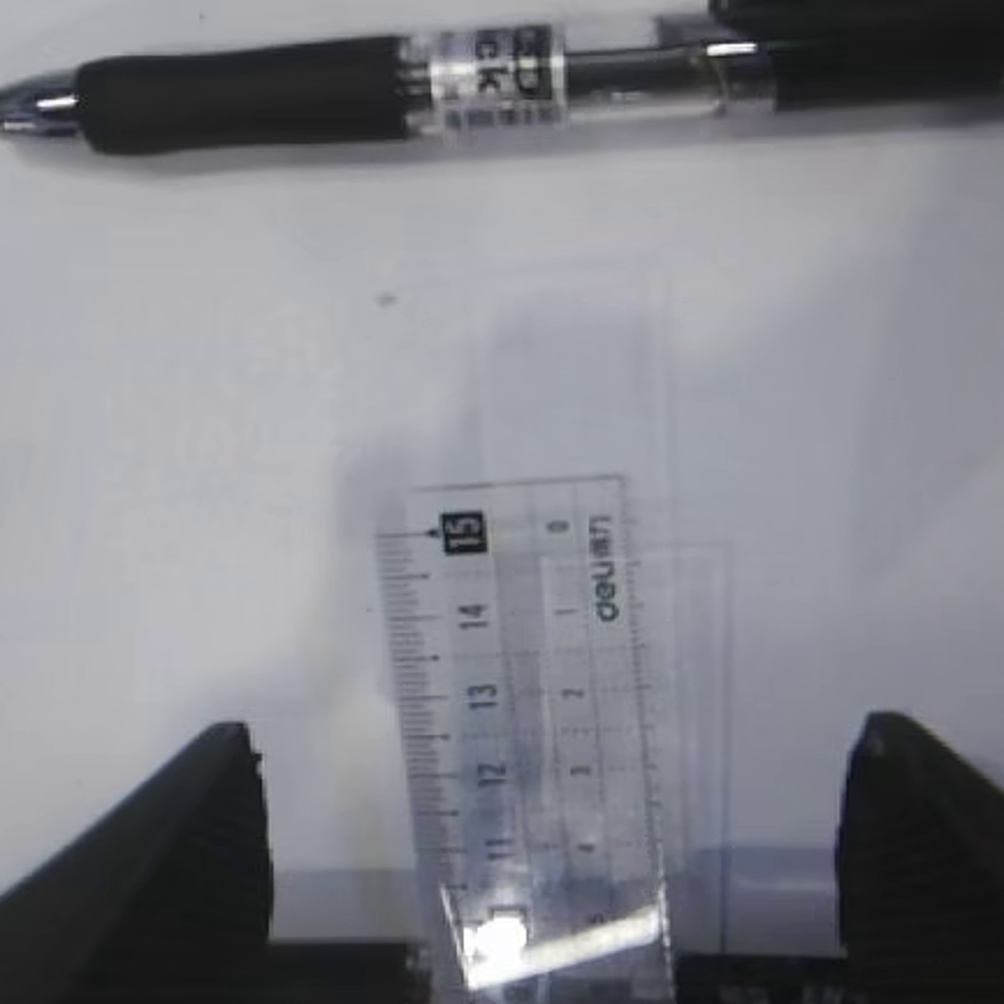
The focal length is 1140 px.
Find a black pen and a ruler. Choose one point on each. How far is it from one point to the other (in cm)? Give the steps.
Black pen: at (766, 56), depth ≈ 12.9 cm
Ruler: at (518, 648), depth ≈ 12.9 cm
Gap across the image ≈ 7.2 cm
Depth gap = 12.9 - 12.9 = 0.0 cm
Total distance = √(gap across the image² + depth gap²) = √(7.2² + 0.0²) = 7.2 cm
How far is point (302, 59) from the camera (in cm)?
13.3
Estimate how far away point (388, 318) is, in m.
0.144
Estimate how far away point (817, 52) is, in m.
0.129
